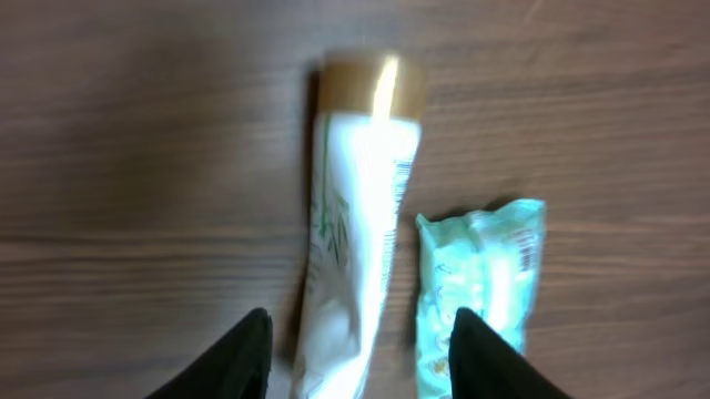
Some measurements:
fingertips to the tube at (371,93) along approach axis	3.2 inches
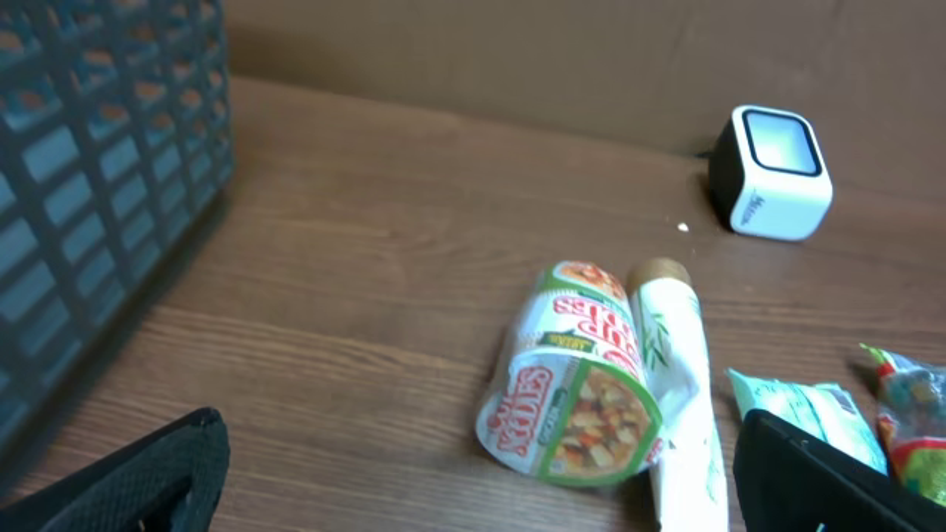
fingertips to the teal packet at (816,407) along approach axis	5.8 inches
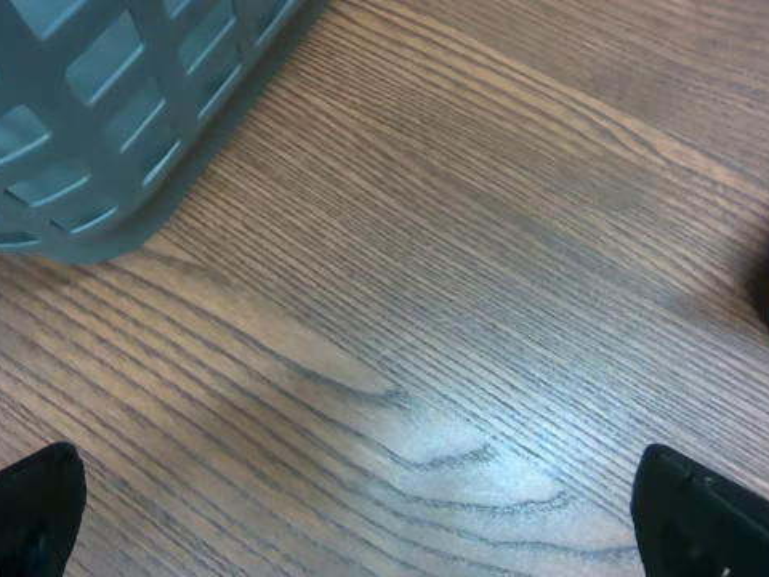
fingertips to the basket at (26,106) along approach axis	2.1 inches
